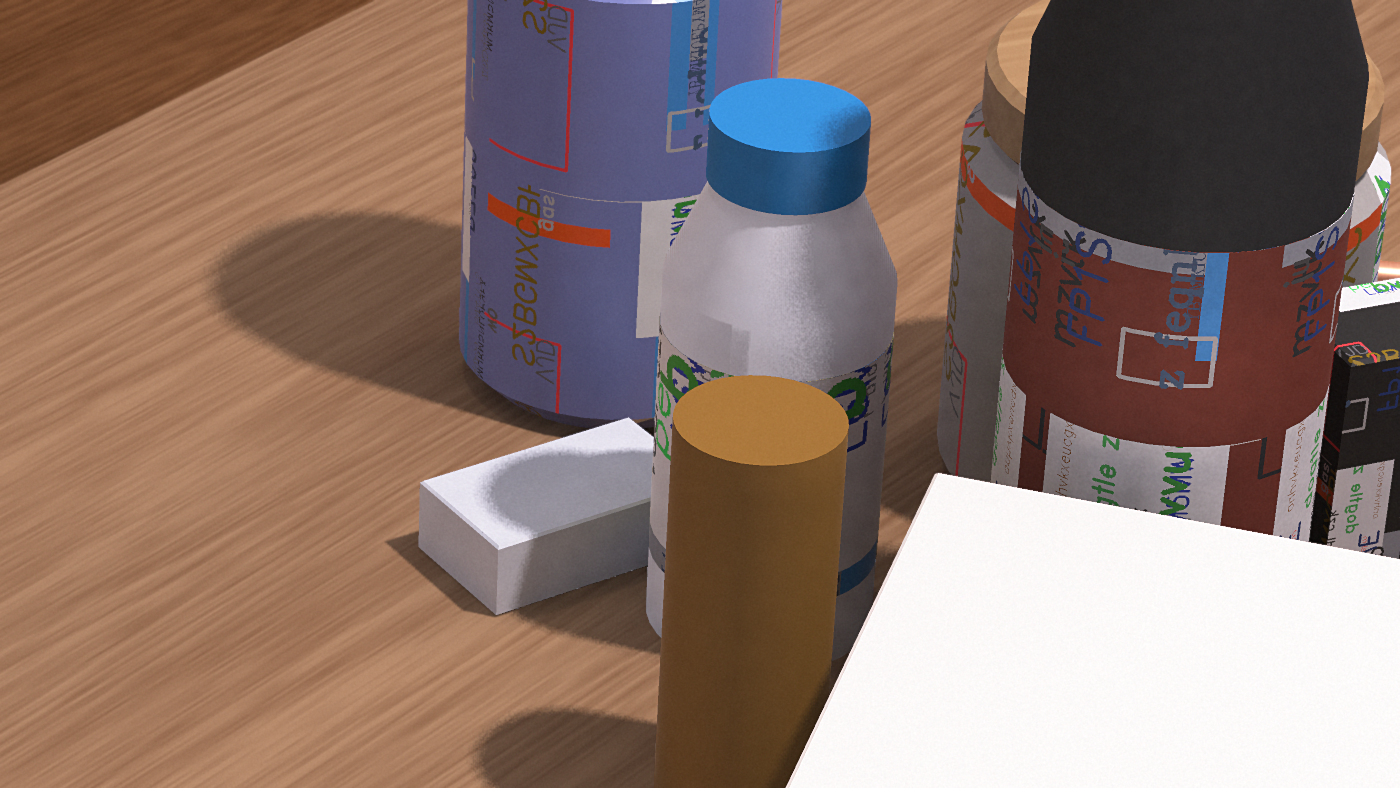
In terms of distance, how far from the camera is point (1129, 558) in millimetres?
835

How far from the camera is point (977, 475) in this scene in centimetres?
97.1

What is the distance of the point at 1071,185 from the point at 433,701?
16.4cm

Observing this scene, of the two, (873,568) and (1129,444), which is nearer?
(1129,444)

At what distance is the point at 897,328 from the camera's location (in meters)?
1.045

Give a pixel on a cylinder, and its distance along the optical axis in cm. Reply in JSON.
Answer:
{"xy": [748, 580], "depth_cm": 85.2}

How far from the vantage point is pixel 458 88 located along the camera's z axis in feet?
3.720

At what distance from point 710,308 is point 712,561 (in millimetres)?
60

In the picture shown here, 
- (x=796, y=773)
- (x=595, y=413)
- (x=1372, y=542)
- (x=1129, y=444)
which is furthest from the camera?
(x=595, y=413)

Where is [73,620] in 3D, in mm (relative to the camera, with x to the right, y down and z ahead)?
(-121, 44, 931)

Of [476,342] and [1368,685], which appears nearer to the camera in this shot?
[1368,685]

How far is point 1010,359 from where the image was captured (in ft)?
2.878

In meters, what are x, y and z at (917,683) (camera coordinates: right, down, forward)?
(0.036, 0.048, 0.798)

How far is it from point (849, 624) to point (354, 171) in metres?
0.219

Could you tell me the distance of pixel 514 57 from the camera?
0.961 meters

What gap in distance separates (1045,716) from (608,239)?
213 millimetres

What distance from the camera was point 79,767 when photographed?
2.916 ft

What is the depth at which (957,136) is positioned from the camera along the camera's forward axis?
1125 millimetres
